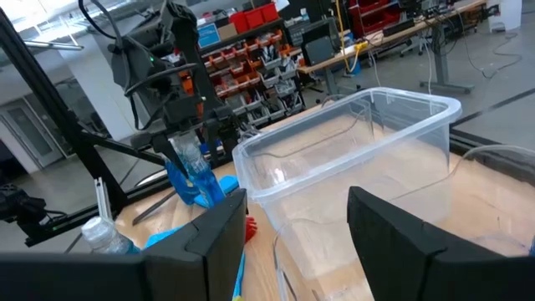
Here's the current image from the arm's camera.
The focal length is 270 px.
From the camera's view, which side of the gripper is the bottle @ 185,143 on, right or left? left
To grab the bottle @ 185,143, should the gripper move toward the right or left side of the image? left
